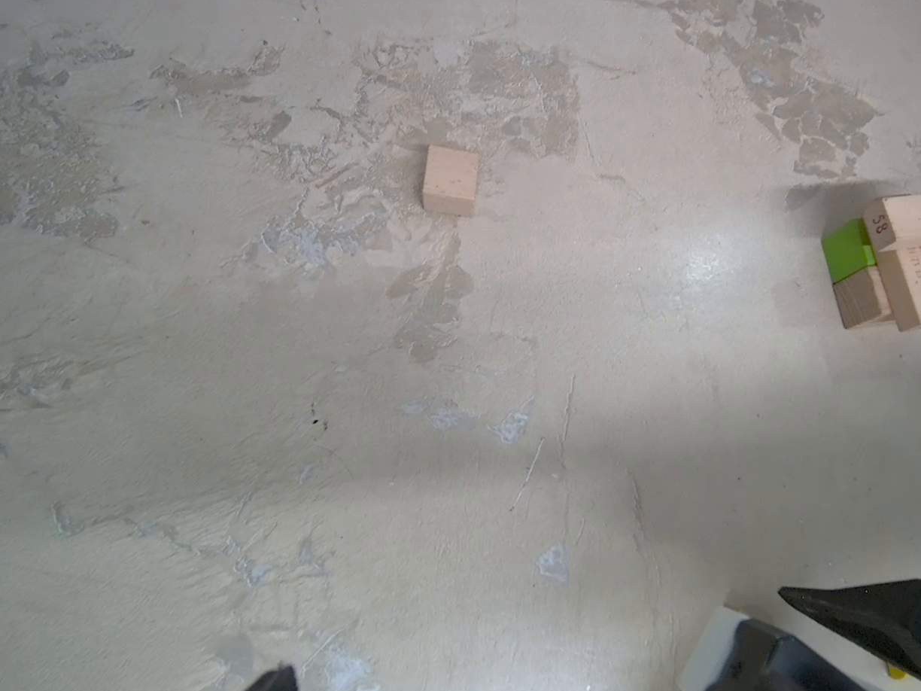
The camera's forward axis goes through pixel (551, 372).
camera frame (x right, y down, z forward): where is the tower relative to the fingertip point, in millimeters?

(228, -105, 198)

